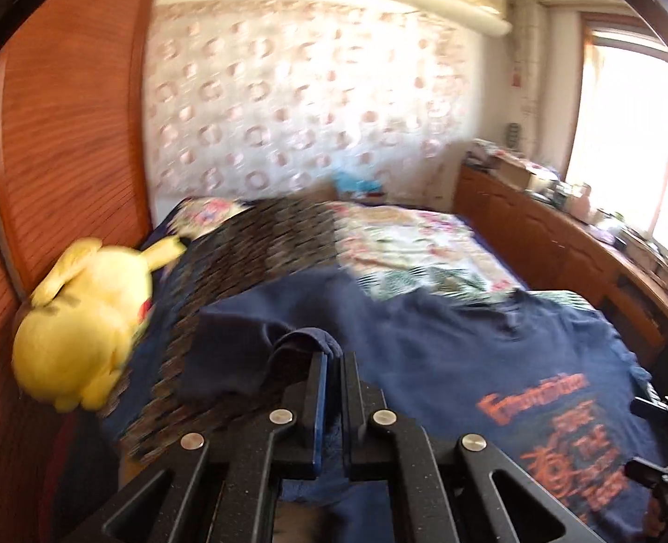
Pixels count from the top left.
| the point at (256, 178) camera distance | 187.5 centimeters. |
| depth reading for the wooden cabinet at (550, 253) | 130.8 centimeters. |
| true distance the point at (462, 353) to the point at (203, 264) | 29.7 centimeters. |
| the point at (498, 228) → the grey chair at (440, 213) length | No grey chair visible. |
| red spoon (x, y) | No red spoon visible. |
